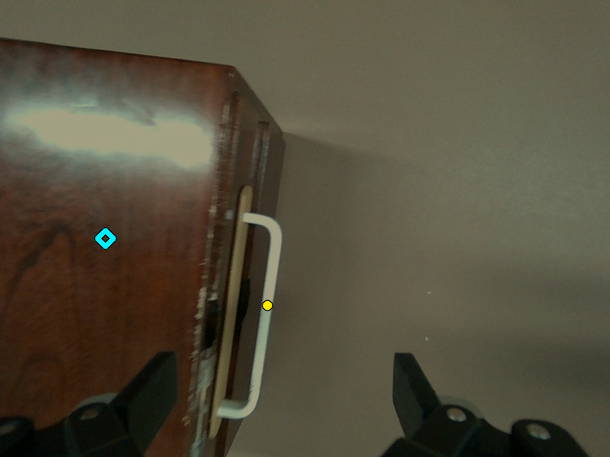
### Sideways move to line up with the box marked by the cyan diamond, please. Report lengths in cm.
12.1 cm to the left

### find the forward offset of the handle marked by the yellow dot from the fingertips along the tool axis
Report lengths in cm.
About 12.3 cm

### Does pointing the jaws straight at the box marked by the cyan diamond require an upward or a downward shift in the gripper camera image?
Up

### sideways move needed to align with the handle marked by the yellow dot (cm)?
2.1 cm to the left

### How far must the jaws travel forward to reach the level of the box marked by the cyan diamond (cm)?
About 7.8 cm

